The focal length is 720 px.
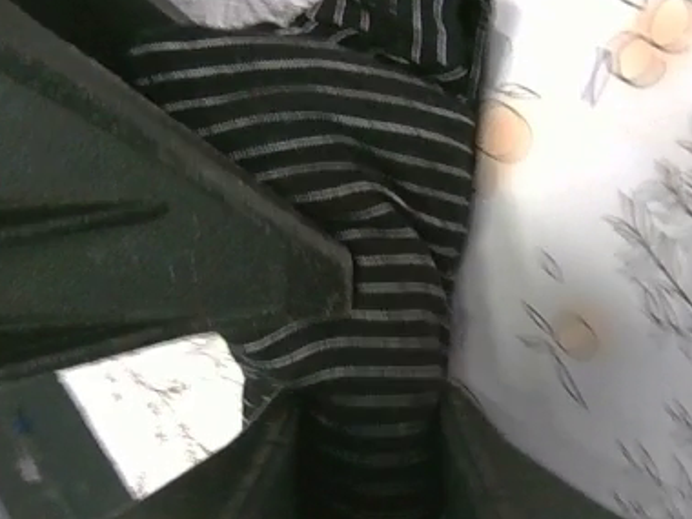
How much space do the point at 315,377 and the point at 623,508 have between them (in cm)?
6.6

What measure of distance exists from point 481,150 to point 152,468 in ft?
0.57

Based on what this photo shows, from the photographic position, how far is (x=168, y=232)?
11.2 cm

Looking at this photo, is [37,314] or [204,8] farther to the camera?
[204,8]

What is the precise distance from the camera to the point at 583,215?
0.439 ft

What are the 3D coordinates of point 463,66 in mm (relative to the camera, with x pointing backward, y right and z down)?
(-138, 22, -37)

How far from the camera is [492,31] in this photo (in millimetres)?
140

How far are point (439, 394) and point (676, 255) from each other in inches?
1.97

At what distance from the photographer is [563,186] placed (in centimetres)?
13.6

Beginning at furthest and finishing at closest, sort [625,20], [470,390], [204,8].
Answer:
[204,8] > [470,390] > [625,20]

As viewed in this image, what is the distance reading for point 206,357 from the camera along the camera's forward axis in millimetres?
221

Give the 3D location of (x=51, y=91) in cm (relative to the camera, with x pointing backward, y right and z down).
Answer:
(-9.7, -3.9, -2.2)

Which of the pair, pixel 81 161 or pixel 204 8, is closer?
pixel 81 161

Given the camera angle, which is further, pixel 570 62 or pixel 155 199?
pixel 570 62

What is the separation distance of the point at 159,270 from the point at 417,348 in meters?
0.05

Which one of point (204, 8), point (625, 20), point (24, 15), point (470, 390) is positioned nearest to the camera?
point (24, 15)

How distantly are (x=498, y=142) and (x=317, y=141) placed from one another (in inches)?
1.53

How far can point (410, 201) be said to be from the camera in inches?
5.40

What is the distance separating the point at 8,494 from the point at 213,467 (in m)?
0.30

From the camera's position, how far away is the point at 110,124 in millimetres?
102

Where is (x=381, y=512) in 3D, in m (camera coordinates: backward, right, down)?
(-0.133, 0.007, 0.048)

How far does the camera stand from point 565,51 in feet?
0.43

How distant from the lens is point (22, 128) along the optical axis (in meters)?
0.10
